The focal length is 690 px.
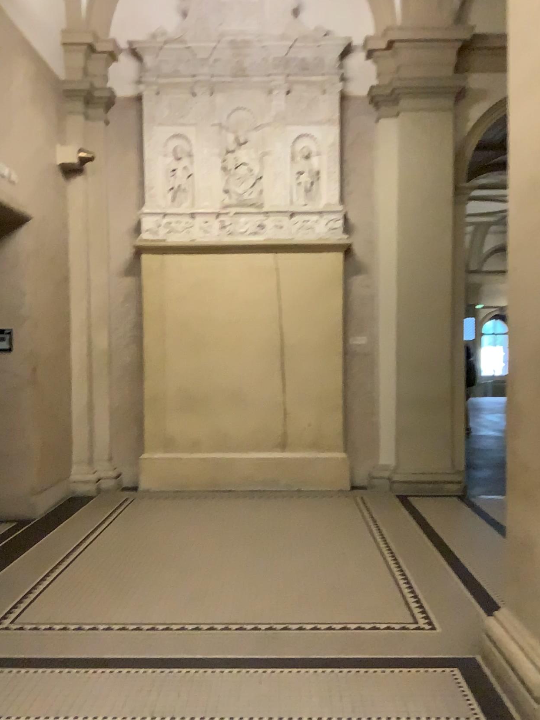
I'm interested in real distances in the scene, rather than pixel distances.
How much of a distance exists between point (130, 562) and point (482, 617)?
7.88ft

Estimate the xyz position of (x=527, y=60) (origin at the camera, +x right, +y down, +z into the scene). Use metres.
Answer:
(1.06, -1.23, 2.87)

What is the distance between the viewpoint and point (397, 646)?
340cm

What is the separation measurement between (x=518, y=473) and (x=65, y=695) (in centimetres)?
217

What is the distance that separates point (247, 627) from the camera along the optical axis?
369 centimetres

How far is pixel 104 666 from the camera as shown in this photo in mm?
3261

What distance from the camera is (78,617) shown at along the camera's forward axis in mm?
3842

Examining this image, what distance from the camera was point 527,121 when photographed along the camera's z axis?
2.80 m

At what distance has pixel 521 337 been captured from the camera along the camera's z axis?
288cm

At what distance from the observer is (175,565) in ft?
15.5

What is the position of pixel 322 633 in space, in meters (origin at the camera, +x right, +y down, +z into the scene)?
(0.27, 1.42, 3.58)

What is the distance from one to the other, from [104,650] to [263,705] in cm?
96

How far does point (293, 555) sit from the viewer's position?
4940mm

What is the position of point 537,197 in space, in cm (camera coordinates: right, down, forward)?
(106, -65, 276)

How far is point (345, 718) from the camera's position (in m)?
2.79
